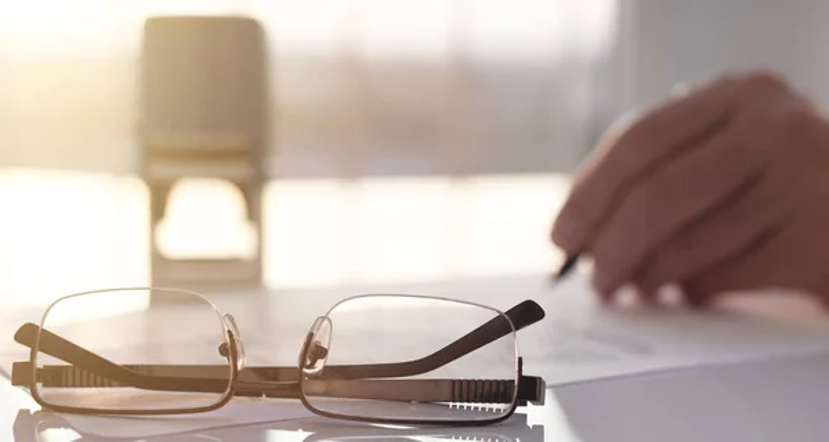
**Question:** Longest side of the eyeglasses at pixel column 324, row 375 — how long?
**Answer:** 13.8 cm

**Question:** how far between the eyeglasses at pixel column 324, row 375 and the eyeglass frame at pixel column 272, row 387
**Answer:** 1.3 cm

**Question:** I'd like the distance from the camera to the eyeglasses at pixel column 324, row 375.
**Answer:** 37.7 cm

